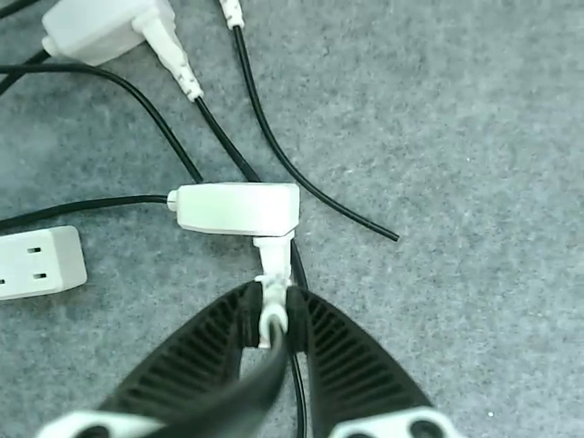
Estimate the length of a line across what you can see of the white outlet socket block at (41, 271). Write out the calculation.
Physical size ≈ 2.8 cm
Endpoints: (34, 231), (45, 294)
Size in the image = √((45 - 34)² + (294 - 231)²) = 64 px
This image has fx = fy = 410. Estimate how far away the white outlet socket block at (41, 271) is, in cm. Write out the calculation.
Depth = focal length × physical size / size in the image = 410 × 2.8 / 64 = 17.9 cm
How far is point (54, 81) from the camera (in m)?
0.199
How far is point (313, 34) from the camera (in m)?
0.190
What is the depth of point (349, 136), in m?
0.191
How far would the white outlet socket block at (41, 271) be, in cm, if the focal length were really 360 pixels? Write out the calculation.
Depth = focal length × physical size / size in the image = 360 × 2.8 / 64 = 15.7 cm
